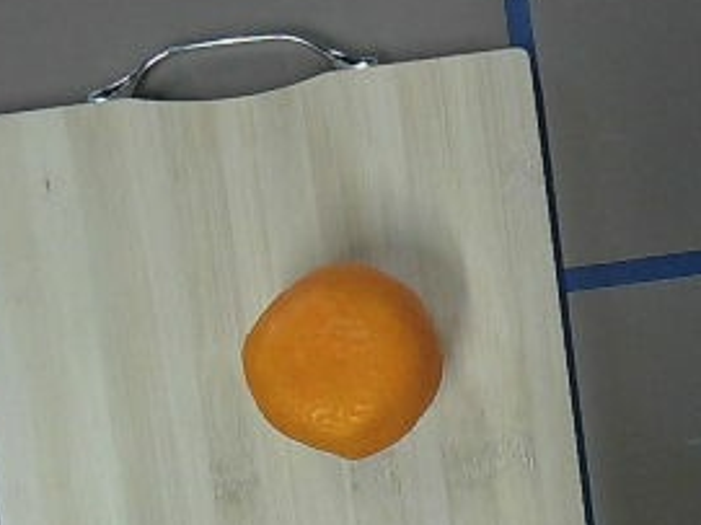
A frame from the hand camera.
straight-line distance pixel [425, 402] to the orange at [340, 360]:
3.9 cm.
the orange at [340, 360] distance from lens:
43.1 cm.
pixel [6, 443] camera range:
51.5 cm.
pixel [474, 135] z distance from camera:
48.1 cm.
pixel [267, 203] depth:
49.4 cm.
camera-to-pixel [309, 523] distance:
49.9 cm.
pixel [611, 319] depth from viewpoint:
48.6 cm.
